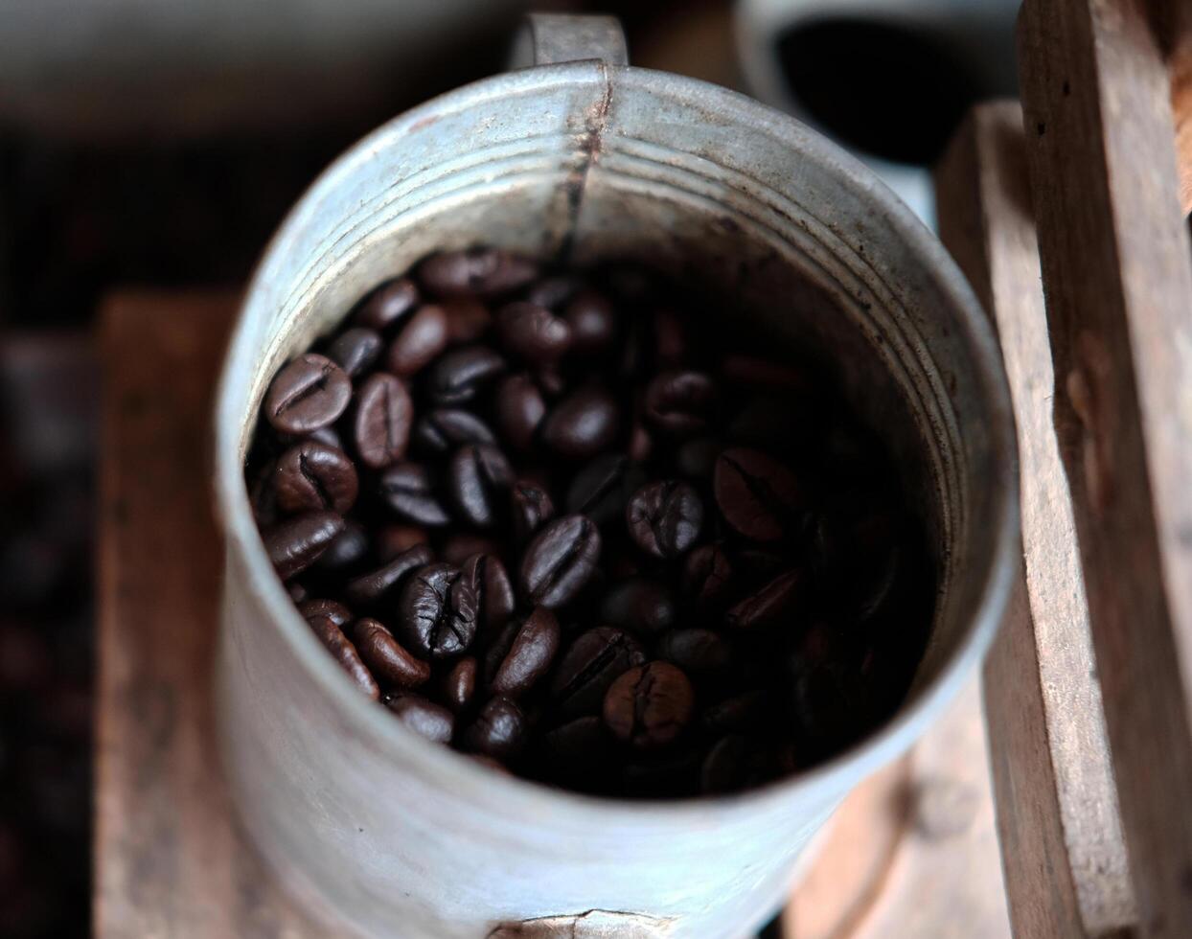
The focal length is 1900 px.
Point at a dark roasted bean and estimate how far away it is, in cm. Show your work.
Pixel: (438, 611)
Edge pixels: (438, 563), (438, 658)
Span in the image = 658 - 563 = 95 px
Real span ≈ 1.1 cm
Distance = focal length × real span / span in the image = 1900 × 1.1 / 95 = 22.0 cm
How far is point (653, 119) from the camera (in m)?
0.222
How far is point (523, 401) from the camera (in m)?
0.242
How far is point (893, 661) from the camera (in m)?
0.219
